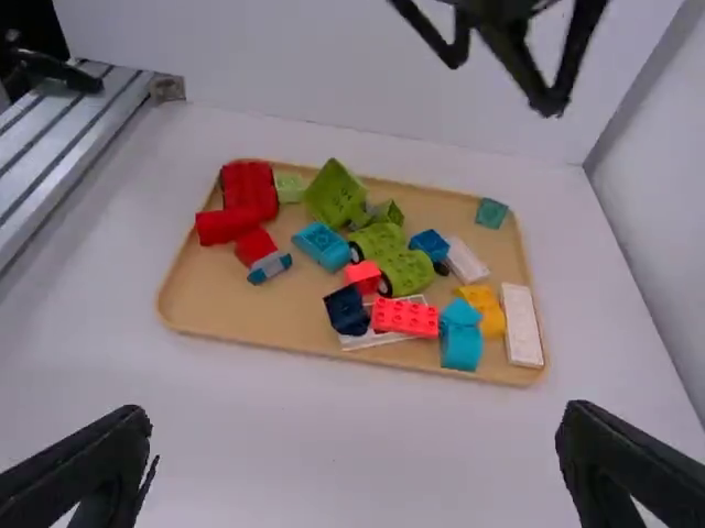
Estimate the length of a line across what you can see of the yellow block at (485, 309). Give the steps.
True size ~ 6.1 cm
Edges: (469, 285), (503, 336)
Size in pixels = sqrt((503 - 469)**2 + (336 - 285)**2) = 61 px
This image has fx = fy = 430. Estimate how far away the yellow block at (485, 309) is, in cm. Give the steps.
Depth = focal length * true size / size in pixels = 430 * 6.1 / 61 = 43.0 cm
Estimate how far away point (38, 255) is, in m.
0.43
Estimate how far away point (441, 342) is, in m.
0.42
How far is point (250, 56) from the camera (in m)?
0.60
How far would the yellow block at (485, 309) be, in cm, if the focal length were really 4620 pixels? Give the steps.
Depth = focal length * true size / size in pixels = 4620 * 6.1 / 61 = 462.0 cm
